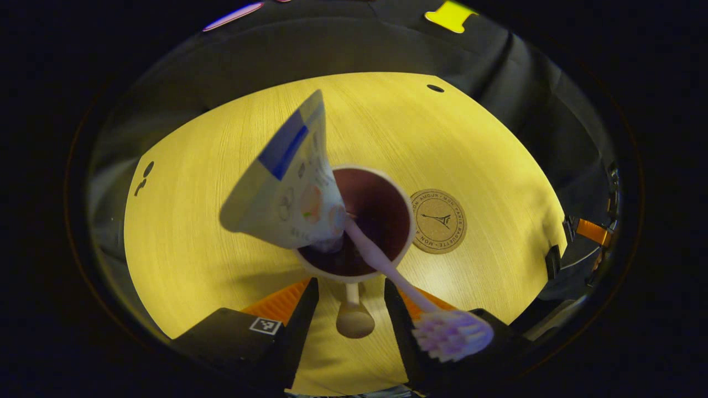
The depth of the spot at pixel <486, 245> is 19.5 cm.
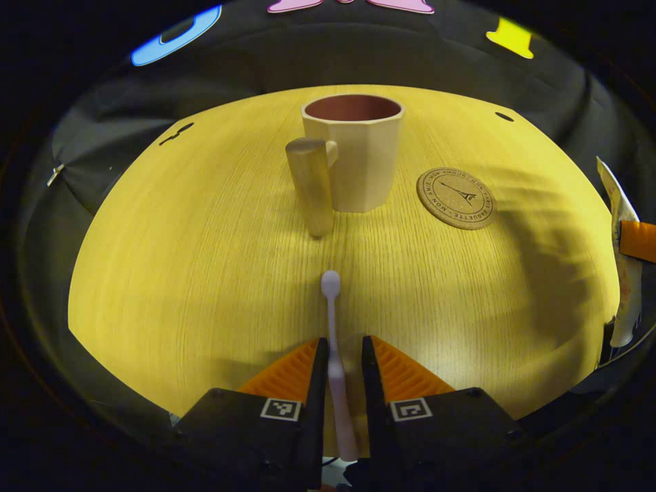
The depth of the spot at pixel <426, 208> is 19.6 cm.
